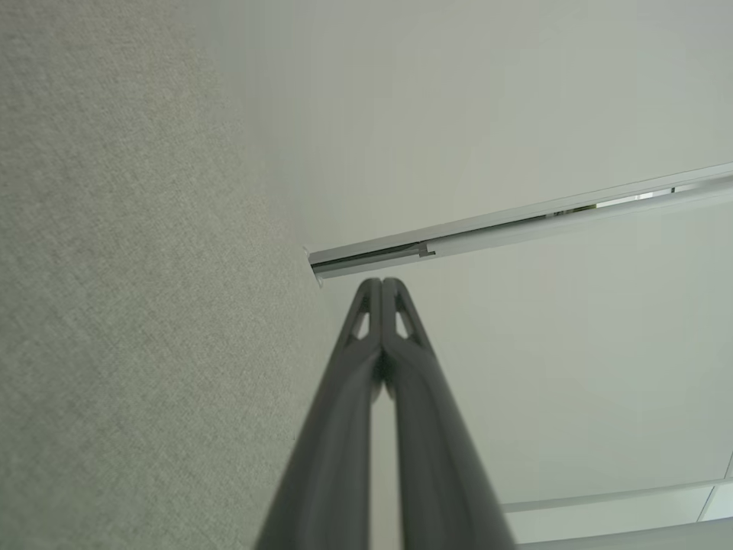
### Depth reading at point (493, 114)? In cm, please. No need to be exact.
54

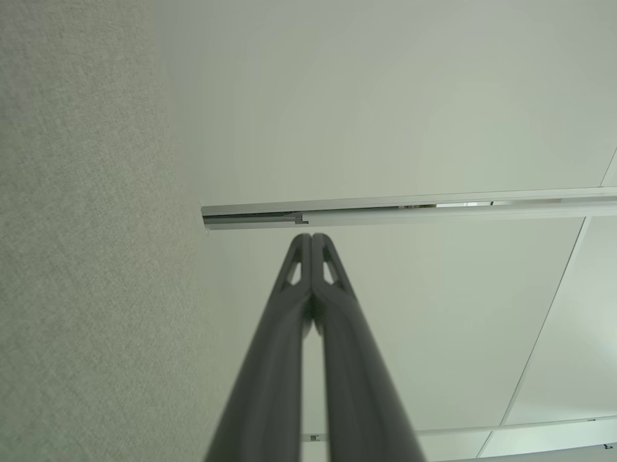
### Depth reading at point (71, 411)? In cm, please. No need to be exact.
18

